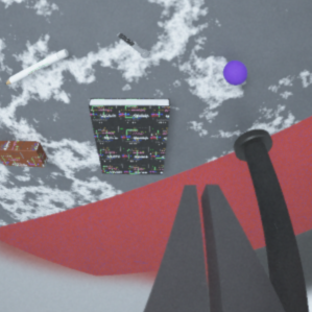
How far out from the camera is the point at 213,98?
41.5cm

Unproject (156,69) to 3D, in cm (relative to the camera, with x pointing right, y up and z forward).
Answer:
(0.1, 13.7, 36.5)

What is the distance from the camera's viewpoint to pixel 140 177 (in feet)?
1.976

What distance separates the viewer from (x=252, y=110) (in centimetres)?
43.9

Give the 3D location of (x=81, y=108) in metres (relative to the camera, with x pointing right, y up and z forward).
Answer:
(-0.136, 0.086, 0.422)

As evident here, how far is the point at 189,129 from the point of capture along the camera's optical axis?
0.475 m

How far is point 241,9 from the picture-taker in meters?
0.287

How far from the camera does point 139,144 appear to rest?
0.474m

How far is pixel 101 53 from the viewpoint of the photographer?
338 mm

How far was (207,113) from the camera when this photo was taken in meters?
0.442

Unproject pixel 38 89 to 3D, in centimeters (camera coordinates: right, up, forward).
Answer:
(-21.0, 11.5, 38.3)

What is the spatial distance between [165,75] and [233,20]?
0.140m

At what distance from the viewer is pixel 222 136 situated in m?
0.493
